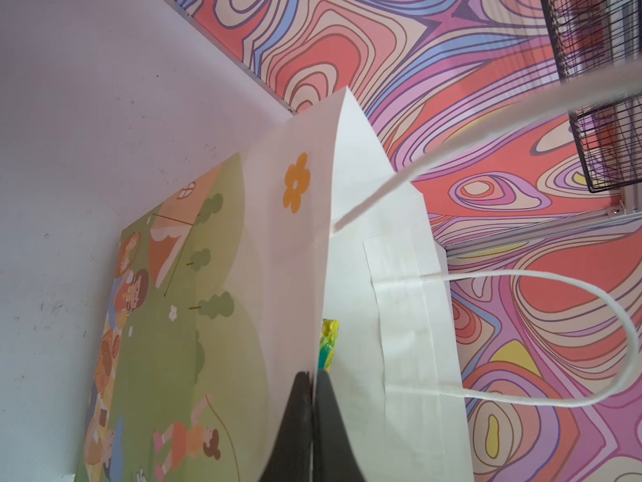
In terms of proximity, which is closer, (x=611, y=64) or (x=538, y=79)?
(x=611, y=64)

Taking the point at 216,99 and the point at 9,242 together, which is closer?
the point at 9,242

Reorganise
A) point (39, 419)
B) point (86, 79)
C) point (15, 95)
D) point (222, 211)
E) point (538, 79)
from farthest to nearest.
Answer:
point (538, 79), point (86, 79), point (15, 95), point (39, 419), point (222, 211)

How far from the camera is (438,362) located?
0.25 meters

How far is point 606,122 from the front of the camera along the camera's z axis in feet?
1.71

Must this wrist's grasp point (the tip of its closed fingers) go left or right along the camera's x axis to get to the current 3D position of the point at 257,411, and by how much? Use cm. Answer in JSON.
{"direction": "left", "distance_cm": 1.8}

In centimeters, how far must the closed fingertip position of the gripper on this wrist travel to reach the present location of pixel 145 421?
12.1

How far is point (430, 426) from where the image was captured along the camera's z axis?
233 mm

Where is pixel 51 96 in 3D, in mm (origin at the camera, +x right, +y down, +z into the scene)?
(-279, -140, 261)

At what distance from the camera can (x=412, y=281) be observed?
9.37 inches

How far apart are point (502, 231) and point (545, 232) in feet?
0.34

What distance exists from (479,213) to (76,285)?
3.061 ft

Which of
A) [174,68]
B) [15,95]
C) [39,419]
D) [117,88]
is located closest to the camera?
[39,419]

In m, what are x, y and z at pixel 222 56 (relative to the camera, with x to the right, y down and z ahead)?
(-0.168, -0.291, 0.440)

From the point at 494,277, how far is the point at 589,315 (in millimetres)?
229

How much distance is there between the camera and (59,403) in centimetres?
22.0

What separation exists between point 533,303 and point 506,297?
0.07 m

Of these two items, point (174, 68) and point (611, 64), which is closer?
point (174, 68)

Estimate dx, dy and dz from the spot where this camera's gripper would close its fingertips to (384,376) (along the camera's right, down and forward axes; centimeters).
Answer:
(6.1, 6.1, 14.6)

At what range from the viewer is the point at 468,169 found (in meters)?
0.69

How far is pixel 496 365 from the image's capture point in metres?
0.81

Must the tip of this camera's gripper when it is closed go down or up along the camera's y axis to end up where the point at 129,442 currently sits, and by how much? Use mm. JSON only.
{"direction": "down", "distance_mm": 65}

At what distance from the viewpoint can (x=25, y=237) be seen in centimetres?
22.5

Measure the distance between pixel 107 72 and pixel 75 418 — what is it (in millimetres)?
345

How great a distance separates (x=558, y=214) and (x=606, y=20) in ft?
1.77

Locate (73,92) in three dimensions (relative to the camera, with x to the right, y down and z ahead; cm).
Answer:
(-27.0, -15.1, 27.6)

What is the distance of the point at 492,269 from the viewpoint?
91.3 centimetres
